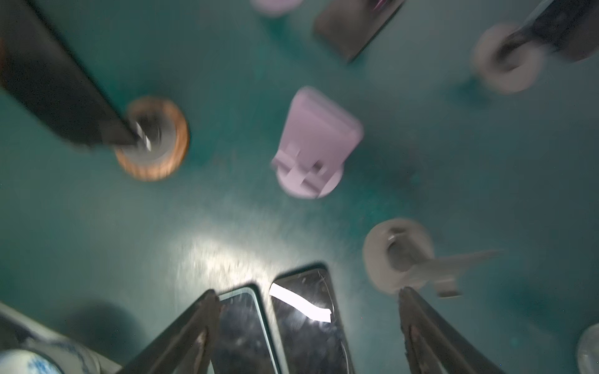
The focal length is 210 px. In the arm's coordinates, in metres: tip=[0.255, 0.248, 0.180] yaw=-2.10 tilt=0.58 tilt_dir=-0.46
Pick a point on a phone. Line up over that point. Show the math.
Phone: at (302, 295)
Where the gripper would land: (312, 239)
Error right in the picture ≈ -0.013 m
Error up in the picture ≈ -0.062 m
Picture right, in the arm's axes = (cos(yaw), sin(yaw)) = (cos(-2.10), sin(-2.10)) = (-0.505, -0.863)
Picture up, in the arm's axes = (-sin(yaw), cos(yaw)) = (0.863, -0.505)
Move = error right · picture right + error up · picture up = -0.013 · (-0.505, -0.863) + (-0.062) · (0.863, -0.505) = (-0.047, 0.043) m
Goal = tip + move = (0.255, 0.248) + (-0.047, 0.043) = (0.208, 0.291) m
Distance to move = √((-0.047)² + 0.043²) = 0.064 m
Lined up already (within 0.02 m)? 0.064 ≥ 0.02, so no
